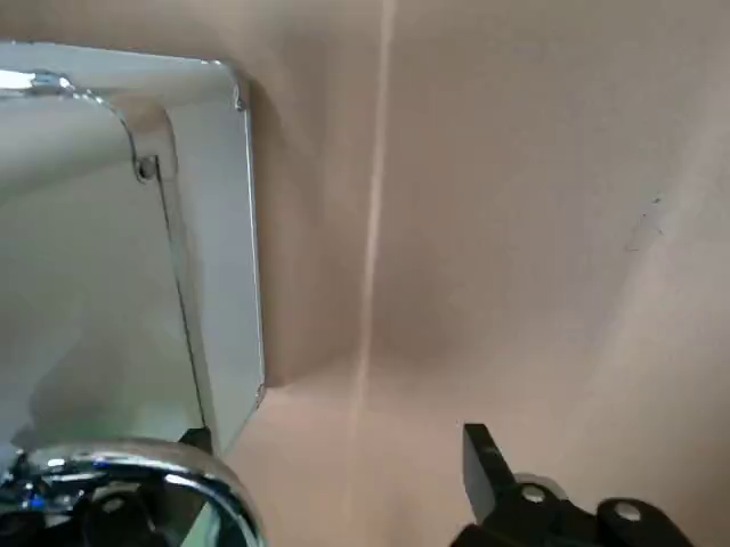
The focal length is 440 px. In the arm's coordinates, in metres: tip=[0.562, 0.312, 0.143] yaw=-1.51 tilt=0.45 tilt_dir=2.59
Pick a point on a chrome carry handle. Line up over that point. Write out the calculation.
Chrome carry handle: at (47, 479)
Going straight down, the gripper lands at: (412, 264)
Gap right in the image: about -0.073 m
Gap up in the image: about 0.010 m (measured parallel to the ground, though from here the point appears below the landing spot)
Image right, in the arm's axes = (cos(yaw), sin(yaw)) = (cos(-1.51), sin(-1.51)) = (0.061, -0.998)
Image up, in the arm's axes = (-sin(yaw), cos(yaw)) = (0.998, 0.061)
Move = gap right * image right + gap up * image up = -0.073 * (0.061, -0.998) + 0.010 * (0.998, 0.061) = (0.006, 0.073) m
New position = tip + move = (0.562, 0.312) + (0.006, 0.073) = (0.568, 0.385) m
Distance to move = sqrt(0.006^2 + 0.073^2) = 0.073 m
Lined up before moving (within 0.02 m)? 0.073 >= 0.02, so no
